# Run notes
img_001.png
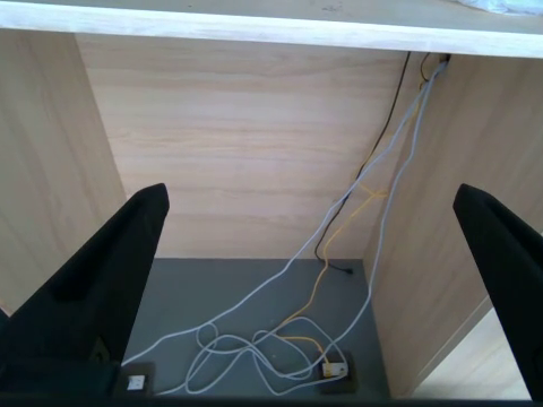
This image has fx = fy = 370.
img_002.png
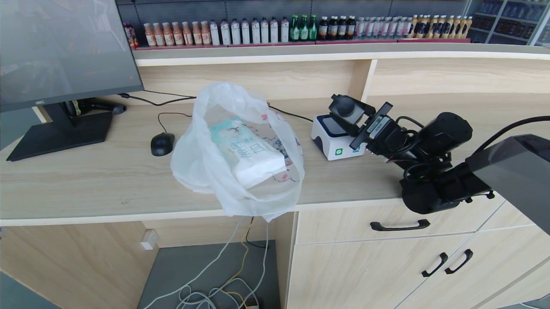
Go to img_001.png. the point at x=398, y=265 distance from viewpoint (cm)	93
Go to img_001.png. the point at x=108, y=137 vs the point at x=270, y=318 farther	point at x=270, y=318
